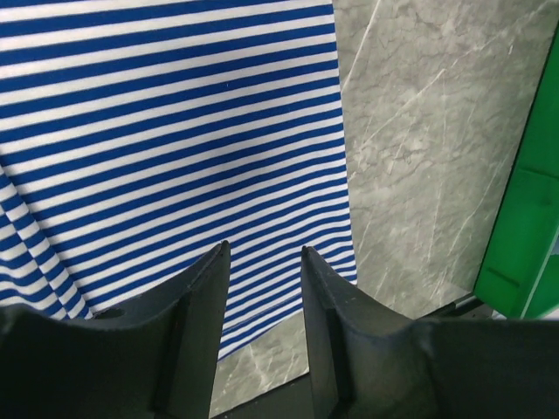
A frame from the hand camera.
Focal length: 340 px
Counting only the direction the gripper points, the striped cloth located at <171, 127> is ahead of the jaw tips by 7 centimeters.
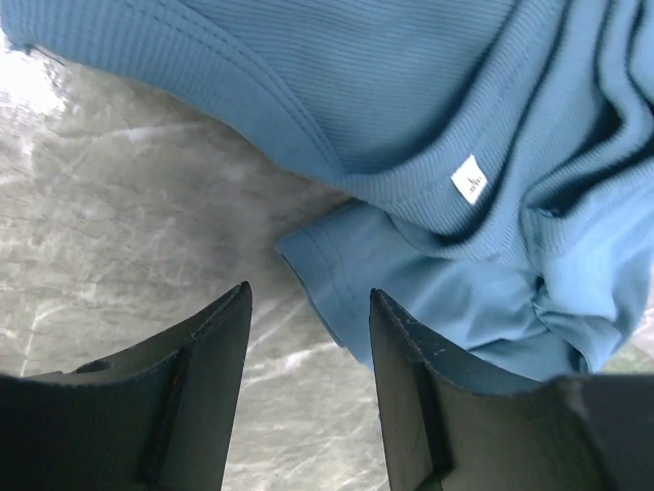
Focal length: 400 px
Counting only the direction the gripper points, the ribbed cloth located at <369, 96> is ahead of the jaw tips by 4 centimeters.
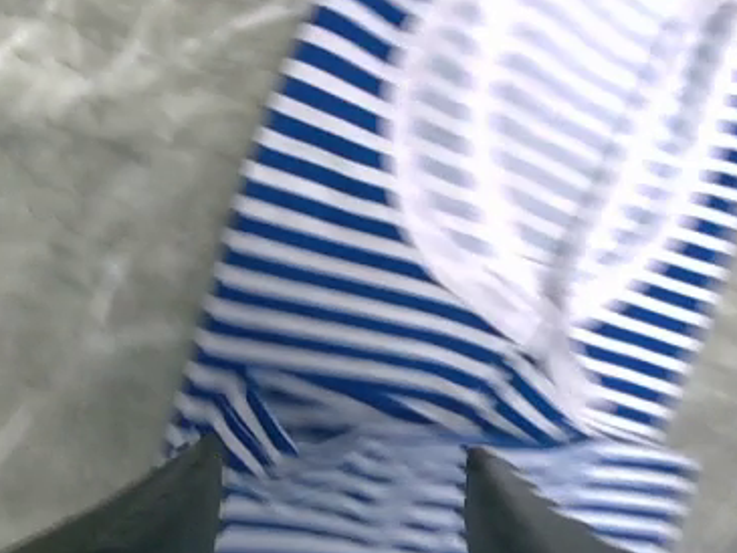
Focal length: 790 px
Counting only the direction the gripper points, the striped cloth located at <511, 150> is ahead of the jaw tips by 14 centimeters.
